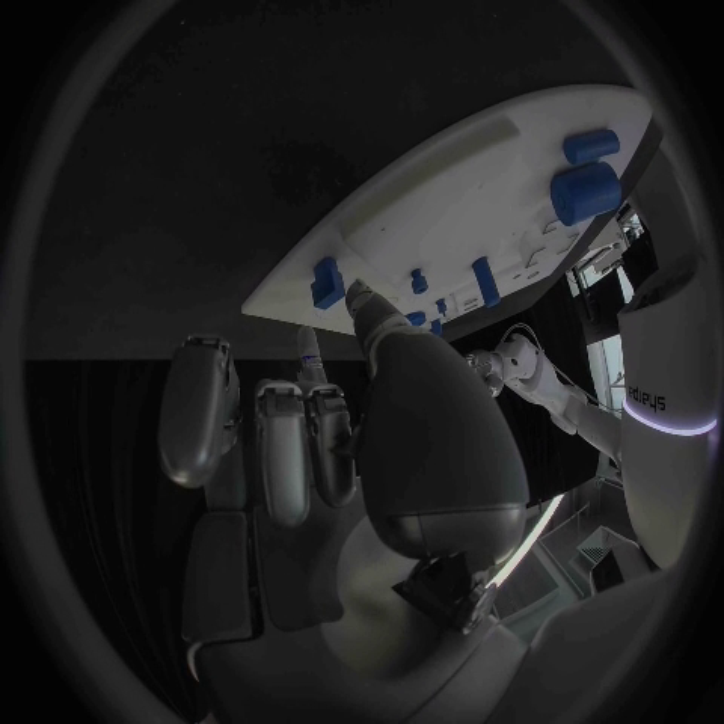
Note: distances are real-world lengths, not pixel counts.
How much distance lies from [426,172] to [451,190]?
18mm

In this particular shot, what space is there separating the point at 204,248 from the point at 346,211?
90 millimetres

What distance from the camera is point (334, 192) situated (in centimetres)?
9.9

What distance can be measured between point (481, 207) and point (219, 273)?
0.183m

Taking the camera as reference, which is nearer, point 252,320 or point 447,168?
point 447,168

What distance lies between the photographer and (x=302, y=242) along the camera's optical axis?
122mm

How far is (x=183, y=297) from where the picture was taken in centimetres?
12.4

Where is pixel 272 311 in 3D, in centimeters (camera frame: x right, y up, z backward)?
(-8.0, 3.8, -18.1)

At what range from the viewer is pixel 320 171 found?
0.086 metres

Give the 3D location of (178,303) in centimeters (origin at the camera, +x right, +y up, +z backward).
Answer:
(-14.9, 3.9, -12.8)

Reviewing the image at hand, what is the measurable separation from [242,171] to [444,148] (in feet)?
0.327

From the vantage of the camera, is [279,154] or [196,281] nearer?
[279,154]

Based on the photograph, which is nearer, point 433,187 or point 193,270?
point 433,187

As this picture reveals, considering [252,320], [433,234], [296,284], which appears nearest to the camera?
[433,234]

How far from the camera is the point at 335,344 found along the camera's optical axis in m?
0.352

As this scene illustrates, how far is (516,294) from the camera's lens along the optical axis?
0.390 meters

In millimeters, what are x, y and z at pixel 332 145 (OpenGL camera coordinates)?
(-11, 83, -75)

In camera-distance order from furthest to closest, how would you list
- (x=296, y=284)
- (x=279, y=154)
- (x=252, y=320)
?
1. (x=252, y=320)
2. (x=296, y=284)
3. (x=279, y=154)

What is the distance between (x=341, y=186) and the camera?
97 mm

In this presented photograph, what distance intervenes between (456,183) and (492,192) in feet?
0.106

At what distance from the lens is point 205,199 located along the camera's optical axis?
0.074m

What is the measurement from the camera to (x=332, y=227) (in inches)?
4.49

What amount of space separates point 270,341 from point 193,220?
18.5 cm
